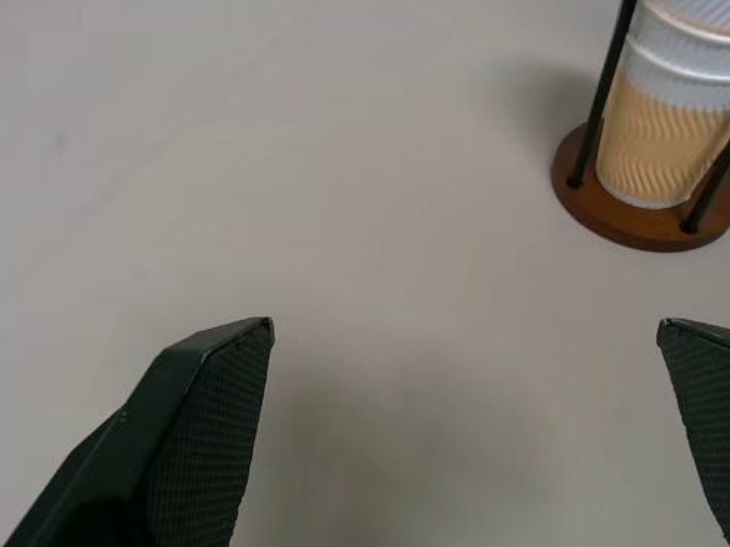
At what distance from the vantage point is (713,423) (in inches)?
3.26

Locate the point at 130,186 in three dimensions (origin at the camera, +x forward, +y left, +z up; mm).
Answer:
(351, 137, 51)

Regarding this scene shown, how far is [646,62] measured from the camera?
0.829 ft

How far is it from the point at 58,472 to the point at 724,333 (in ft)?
0.300

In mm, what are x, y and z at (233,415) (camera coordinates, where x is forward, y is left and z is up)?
(84, 19, -21)

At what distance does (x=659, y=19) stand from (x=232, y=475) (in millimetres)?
251

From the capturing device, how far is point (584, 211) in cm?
30.8

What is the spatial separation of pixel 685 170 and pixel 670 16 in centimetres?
7.7

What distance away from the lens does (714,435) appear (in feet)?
0.269

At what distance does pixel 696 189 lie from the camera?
302mm

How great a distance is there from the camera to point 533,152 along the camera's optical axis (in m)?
0.349

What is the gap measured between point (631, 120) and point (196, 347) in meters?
0.260

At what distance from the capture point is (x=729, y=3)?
218 millimetres

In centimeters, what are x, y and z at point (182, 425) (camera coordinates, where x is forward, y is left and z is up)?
(6.7, 2.1, -1.8)

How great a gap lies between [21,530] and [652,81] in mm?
281

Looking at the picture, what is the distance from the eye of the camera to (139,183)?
35.2 centimetres

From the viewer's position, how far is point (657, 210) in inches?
11.91
